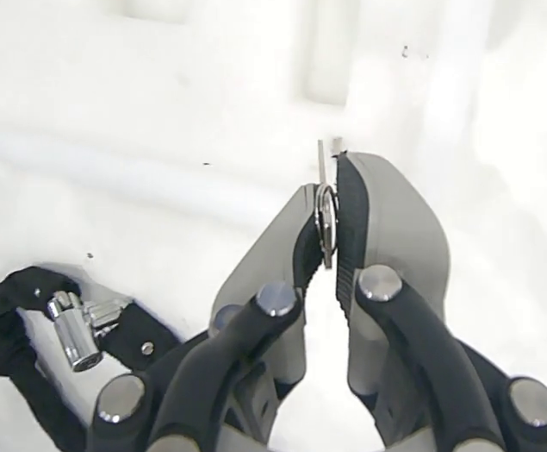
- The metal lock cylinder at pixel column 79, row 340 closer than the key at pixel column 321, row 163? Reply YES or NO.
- NO
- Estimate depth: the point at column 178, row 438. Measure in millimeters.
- Somewhere near 66mm.
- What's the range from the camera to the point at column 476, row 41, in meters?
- Maybe 0.133m.
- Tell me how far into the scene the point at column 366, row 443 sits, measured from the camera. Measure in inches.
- I'd say 10.9in.
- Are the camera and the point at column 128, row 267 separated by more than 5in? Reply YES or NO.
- YES
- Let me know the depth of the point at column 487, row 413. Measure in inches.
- I'd say 2.5in.
